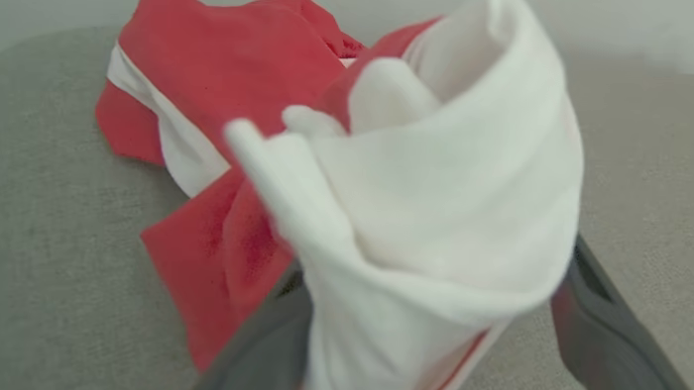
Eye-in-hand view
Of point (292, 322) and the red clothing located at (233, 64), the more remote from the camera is the red clothing located at (233, 64).
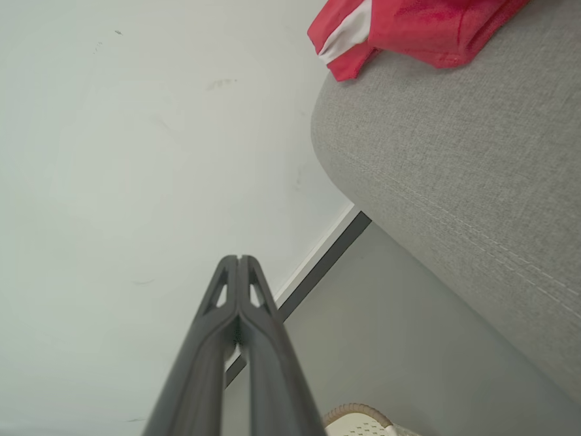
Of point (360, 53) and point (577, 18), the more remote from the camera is point (360, 53).
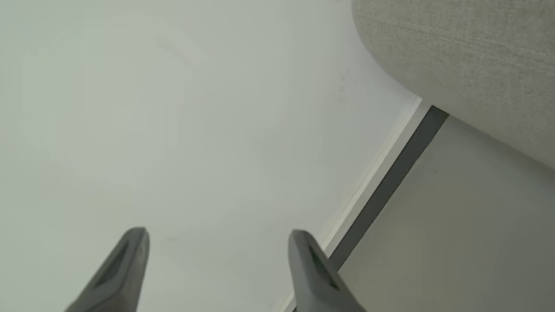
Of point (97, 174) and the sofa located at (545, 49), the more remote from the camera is point (97, 174).
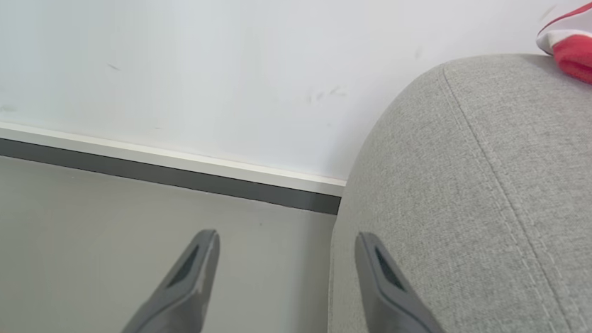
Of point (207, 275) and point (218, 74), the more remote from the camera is point (218, 74).
